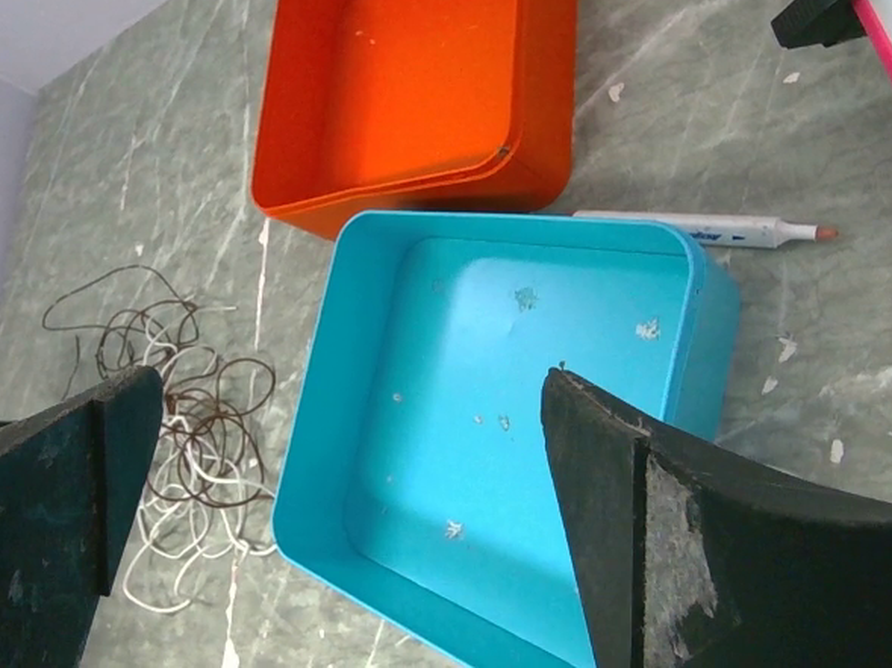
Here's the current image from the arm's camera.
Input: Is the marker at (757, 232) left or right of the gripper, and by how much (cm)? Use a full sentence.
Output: Seen from the wrist camera, the marker at (757, 232) is offset from the fingertips by 15.9 centimetres to the right.
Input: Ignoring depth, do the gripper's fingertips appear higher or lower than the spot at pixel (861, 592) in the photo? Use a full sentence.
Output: In the photo, the gripper's fingertips appear higher than the spot at pixel (861, 592).
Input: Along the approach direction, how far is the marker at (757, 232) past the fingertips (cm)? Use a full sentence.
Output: The fingertips would come level with the marker at (757, 232) after a forward move of 10.9 centimetres.
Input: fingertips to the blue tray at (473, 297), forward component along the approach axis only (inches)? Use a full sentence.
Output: In the gripper's forward direction, the gap from the tips to the blue tray at (473, 297) measures 5.8 inches.
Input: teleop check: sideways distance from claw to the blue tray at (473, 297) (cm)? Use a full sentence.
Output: Measured sideways from the fingers, the position of the blue tray at (473, 297) is 5.8 centimetres to the right.
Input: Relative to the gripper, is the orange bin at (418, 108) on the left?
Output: nope
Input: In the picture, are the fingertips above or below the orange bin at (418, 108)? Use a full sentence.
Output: In the picture, the fingertips are below the orange bin at (418, 108).
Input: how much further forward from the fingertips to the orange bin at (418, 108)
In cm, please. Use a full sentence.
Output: The forward distance from the fingertips along the approach axis to the orange bin at (418, 108) is 27.2 centimetres.
